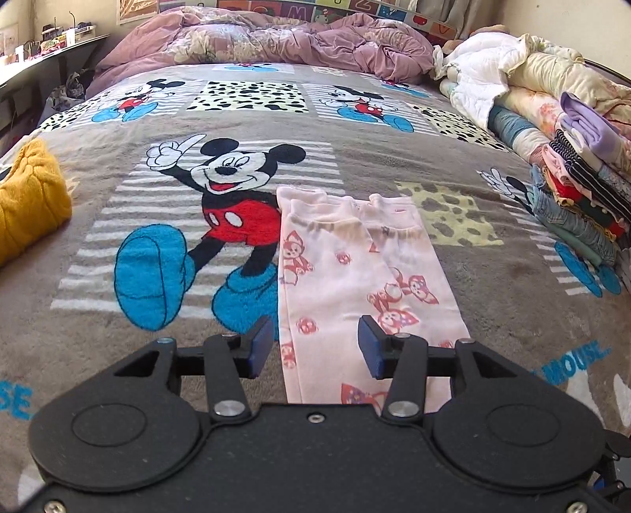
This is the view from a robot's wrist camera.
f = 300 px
Prompt: Range to the crumpled purple duvet at pixel [276, 40]? Roughly is fine. Say it as you would aloud.
Response: One hundred two centimetres

Prompt: How much distance separates the camera from pixel [238, 143]? Roughly is fine. Say it as you would aloud.
Response: Forty-three centimetres

Prompt: From the camera, how far is the Mickey Mouse blanket at pixel [166, 221]? Roughly is fine. Say it as you would aloud.
Response: Twenty-eight centimetres

Prompt: Order pixel [230, 44] and pixel [177, 311] by distance to the camera: which is closest?
Response: Pixel [177, 311]

Prompt: What's the range from the camera to pixel [204, 188]? Roughly is fine. Say it as you would aloud.
Response: Thirty-three centimetres

